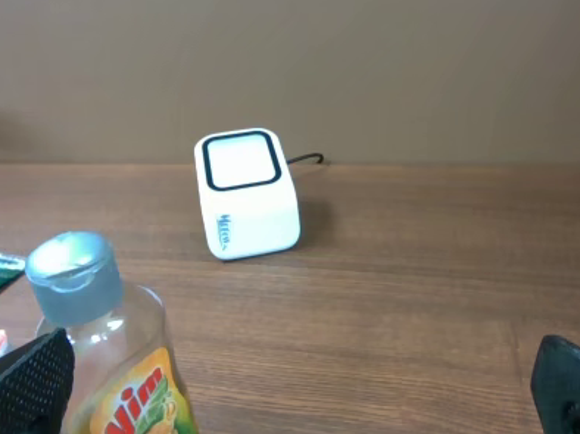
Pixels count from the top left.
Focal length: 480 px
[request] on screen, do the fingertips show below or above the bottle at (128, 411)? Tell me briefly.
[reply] In the frame, the fingertips are above the bottle at (128, 411).
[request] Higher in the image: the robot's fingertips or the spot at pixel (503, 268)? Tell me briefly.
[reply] In the image, the spot at pixel (503, 268) appears higher than the robot's fingertips.
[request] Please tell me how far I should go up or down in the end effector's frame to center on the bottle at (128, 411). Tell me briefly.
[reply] Shift 91 millimeters down.
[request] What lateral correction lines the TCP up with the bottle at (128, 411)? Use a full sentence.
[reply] The TCP must translate sideways to align with the bottle at (128, 411), by 70 millimeters left.
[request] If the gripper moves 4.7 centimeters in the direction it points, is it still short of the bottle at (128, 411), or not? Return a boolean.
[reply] true
